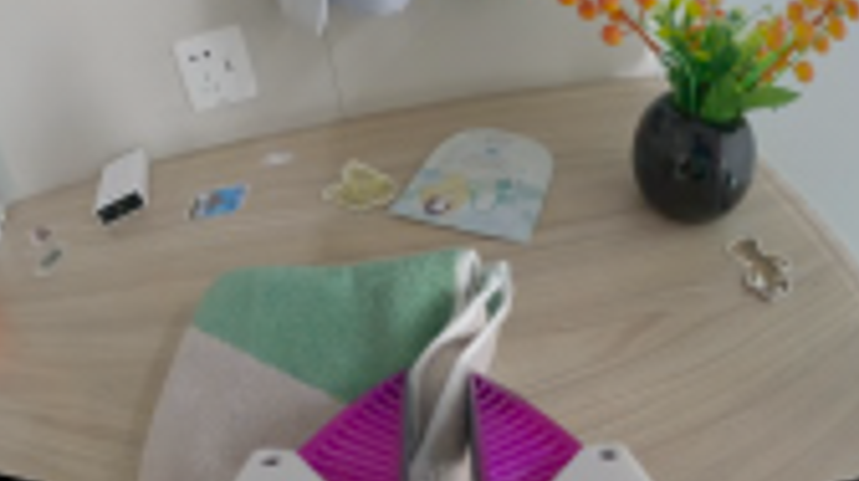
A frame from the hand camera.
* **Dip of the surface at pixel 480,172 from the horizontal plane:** 1°
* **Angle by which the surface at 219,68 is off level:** 88°
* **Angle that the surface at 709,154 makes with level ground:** 61°
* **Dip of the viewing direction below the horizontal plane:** 42°
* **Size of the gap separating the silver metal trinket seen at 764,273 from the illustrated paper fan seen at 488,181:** 15.6 cm
